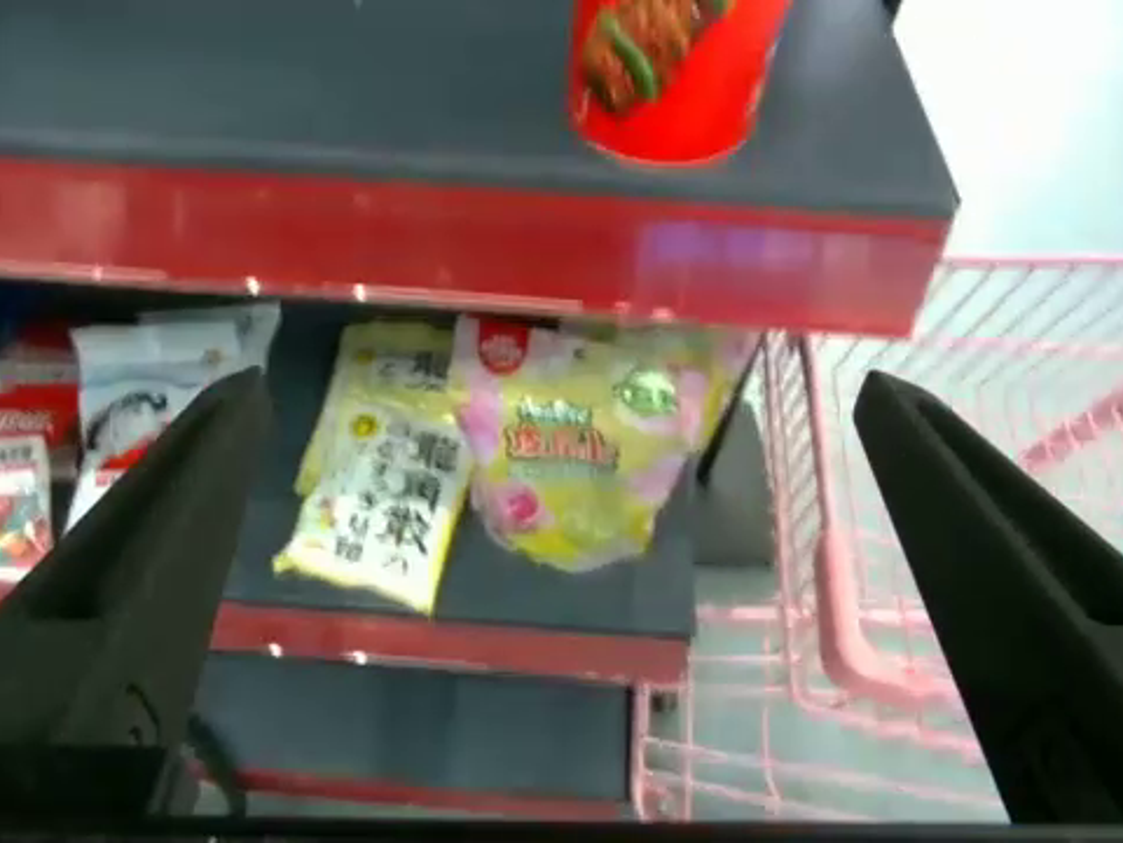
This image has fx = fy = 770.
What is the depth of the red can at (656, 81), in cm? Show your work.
Actual span ≈ 6.0 cm
Edges: (569, 81), (763, 81)
Span in the image = 763 − 569 = 194 px
Depth = focal length × actual span / span in the image = 770 × 6.0 / 194 = 23.8 cm
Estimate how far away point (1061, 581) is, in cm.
8.9
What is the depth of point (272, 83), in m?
0.282
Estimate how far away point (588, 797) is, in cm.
89.9
